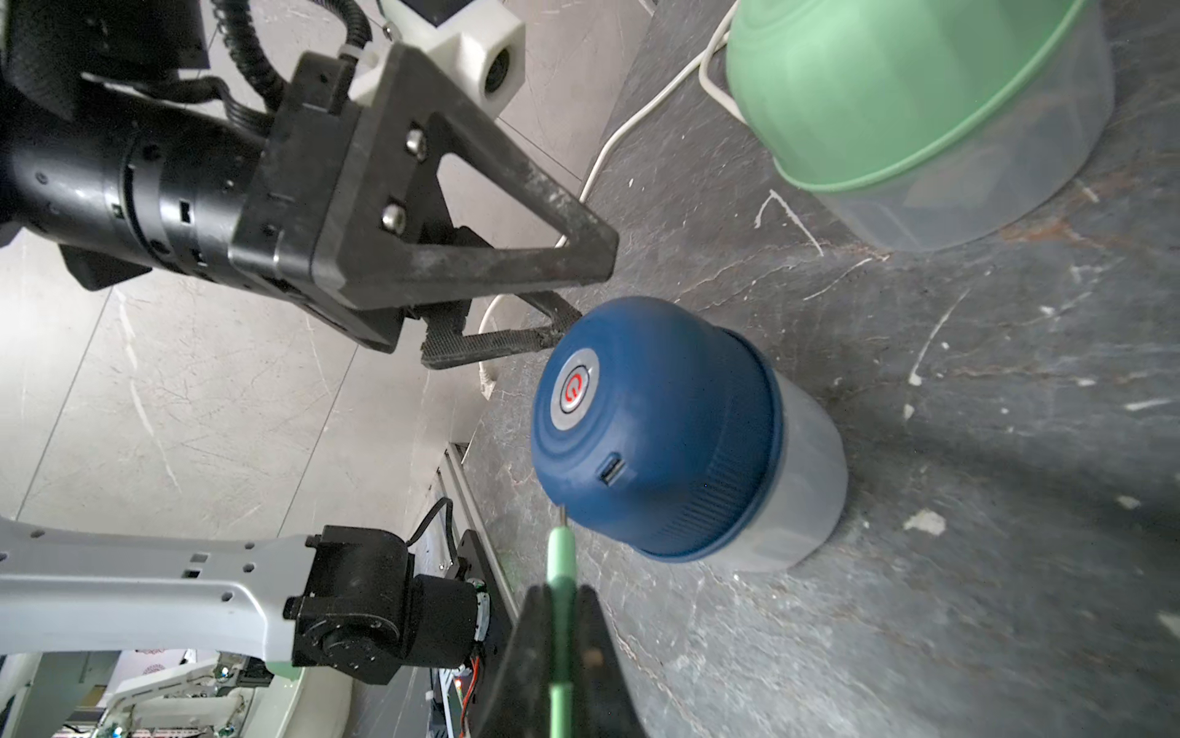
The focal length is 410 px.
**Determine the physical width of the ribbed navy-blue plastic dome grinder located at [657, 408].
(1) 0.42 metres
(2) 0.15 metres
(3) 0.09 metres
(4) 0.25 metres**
3

